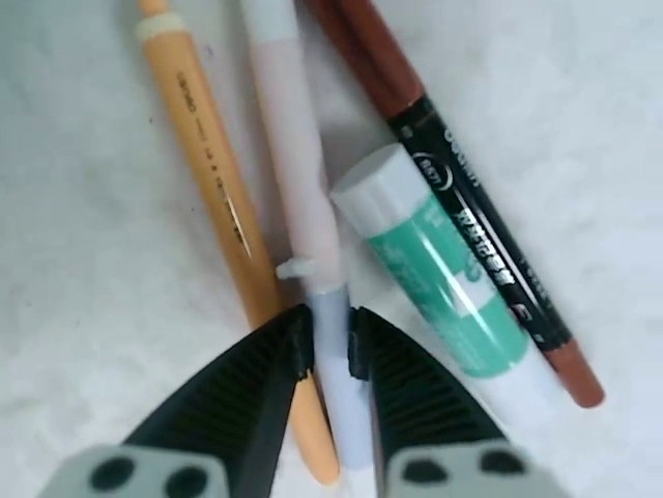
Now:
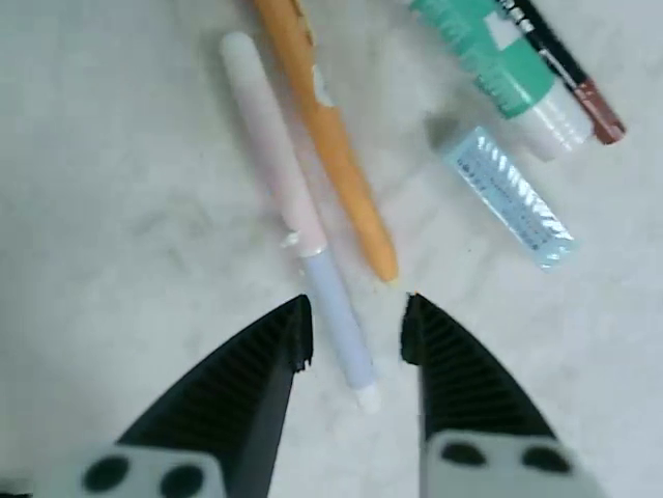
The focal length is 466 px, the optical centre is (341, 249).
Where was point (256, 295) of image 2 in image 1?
hidden
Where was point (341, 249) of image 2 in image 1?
hidden
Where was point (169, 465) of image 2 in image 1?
on the gripper
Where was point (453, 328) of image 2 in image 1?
on the gripper
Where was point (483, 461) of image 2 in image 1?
on the gripper
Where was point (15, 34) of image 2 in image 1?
out of view
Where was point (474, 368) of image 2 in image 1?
on the gripper
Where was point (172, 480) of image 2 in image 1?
on the gripper
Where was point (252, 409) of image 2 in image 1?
on the gripper
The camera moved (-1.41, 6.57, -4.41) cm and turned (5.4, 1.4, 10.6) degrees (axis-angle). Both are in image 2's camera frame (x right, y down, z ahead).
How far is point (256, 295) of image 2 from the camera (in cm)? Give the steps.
In image 1: hidden, so can't triangulate
Estimated depth ~ 18.1 cm
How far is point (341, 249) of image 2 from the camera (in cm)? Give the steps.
In image 1: hidden, so can't triangulate
Estimated depth ~ 17.8 cm
